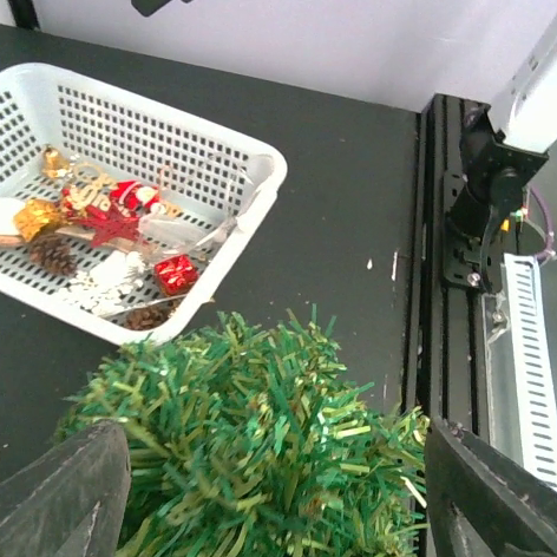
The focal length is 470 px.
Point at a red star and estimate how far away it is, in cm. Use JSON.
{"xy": [111, 224], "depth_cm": 50.3}
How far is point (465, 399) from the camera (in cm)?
45.4
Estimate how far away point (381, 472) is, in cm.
17.5
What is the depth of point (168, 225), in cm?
50.4
